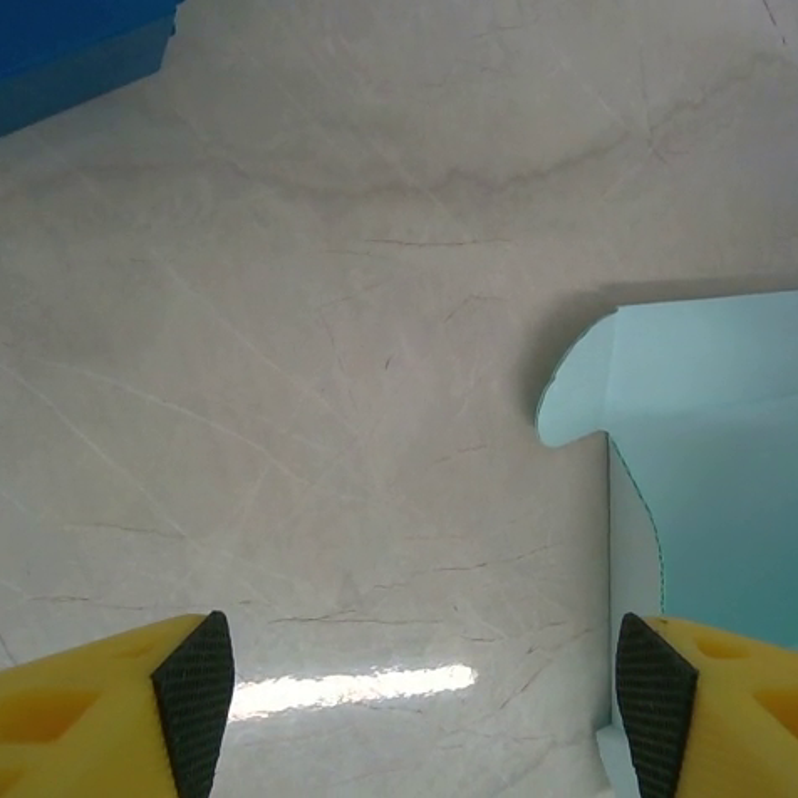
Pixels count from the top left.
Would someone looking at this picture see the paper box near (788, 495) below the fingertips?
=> no
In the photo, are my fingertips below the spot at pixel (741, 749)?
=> no
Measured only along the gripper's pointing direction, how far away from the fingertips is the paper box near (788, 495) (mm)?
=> about 140 millimetres
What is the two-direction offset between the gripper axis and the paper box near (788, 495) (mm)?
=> 141 millimetres right, 70 millimetres down
